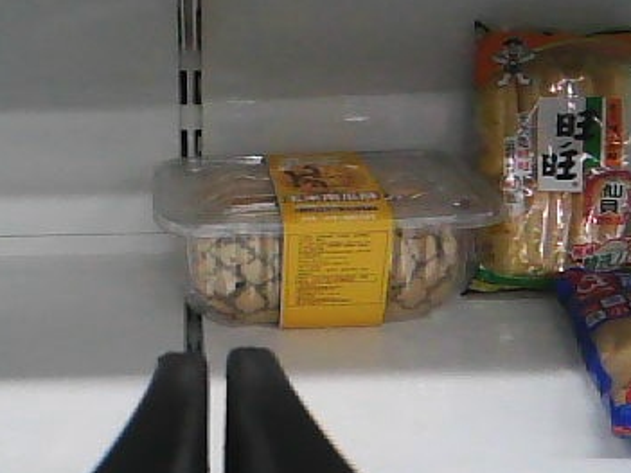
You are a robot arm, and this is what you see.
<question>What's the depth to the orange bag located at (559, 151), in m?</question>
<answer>Around 0.681 meters</answer>
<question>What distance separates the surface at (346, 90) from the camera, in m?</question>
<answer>Around 0.715 meters</answer>
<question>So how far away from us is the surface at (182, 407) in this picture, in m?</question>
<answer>Around 0.098 meters</answer>
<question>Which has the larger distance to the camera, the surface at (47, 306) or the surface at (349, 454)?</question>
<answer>The surface at (47, 306)</answer>
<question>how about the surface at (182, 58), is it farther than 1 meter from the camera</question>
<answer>No</answer>
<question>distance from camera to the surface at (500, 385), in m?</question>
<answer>Around 0.570 meters</answer>
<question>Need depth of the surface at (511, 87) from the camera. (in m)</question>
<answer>Around 0.679 meters</answer>
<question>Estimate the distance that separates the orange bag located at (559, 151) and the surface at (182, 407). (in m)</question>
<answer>Around 0.620 meters</answer>
